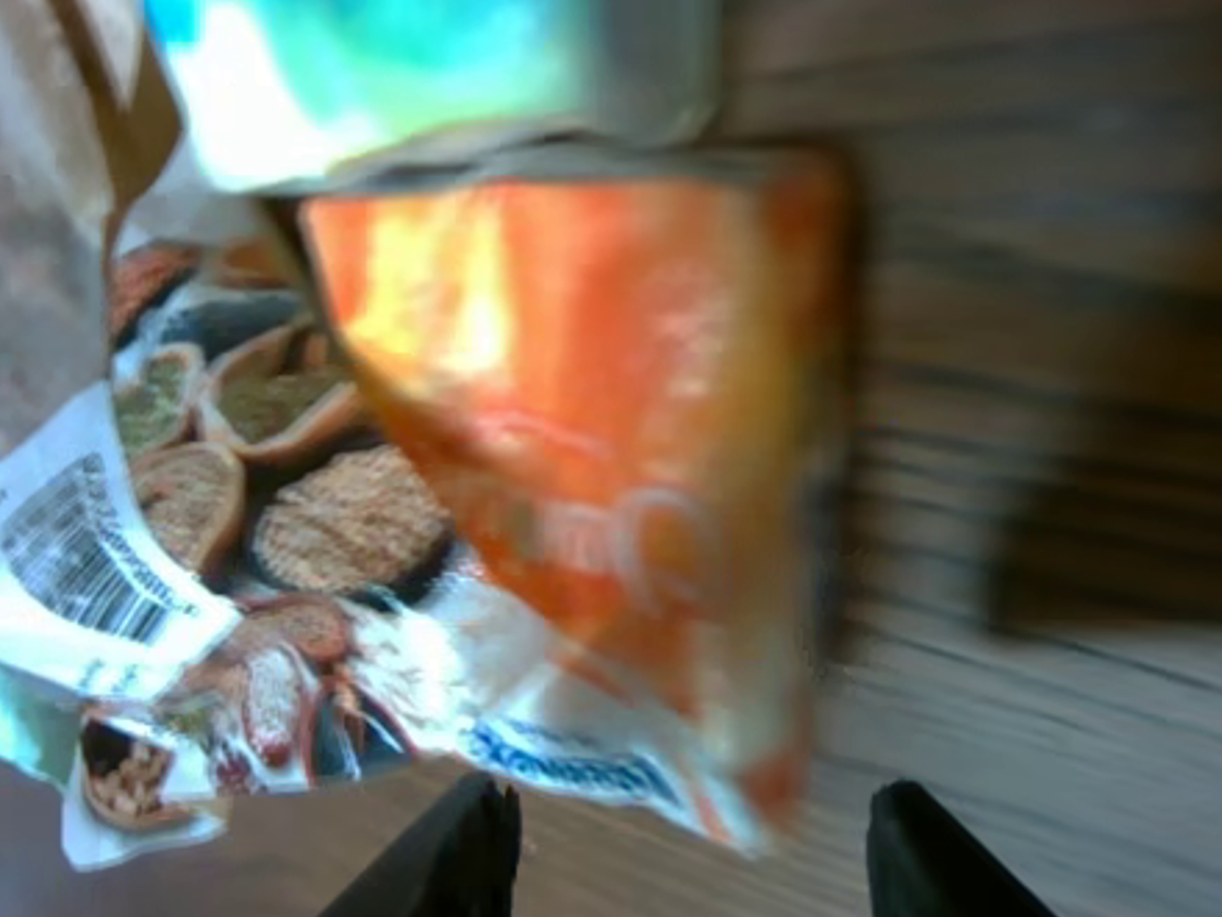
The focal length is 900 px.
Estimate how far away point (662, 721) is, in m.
0.095
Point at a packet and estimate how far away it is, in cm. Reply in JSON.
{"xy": [337, 90], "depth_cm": 7.6}
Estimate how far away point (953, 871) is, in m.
0.071
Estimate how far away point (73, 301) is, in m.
0.111
